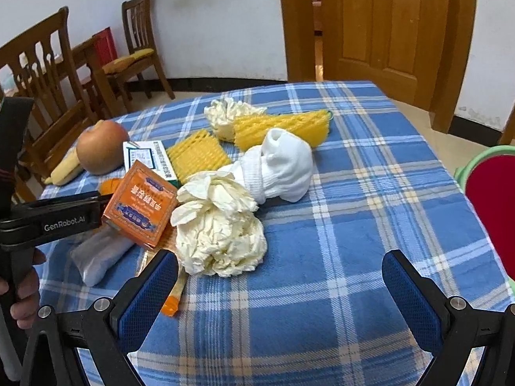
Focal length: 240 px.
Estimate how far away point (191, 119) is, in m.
0.32
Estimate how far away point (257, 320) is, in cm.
14.0
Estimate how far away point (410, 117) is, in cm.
127.0
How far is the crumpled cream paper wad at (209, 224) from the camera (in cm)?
15.8
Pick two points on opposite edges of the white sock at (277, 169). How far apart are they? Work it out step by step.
Physical span ≈ 5.5 cm
Edge pixels: (253, 147), (305, 194)
Apparent span = √((305 − 253)² + (194 − 147)²) = 70 px
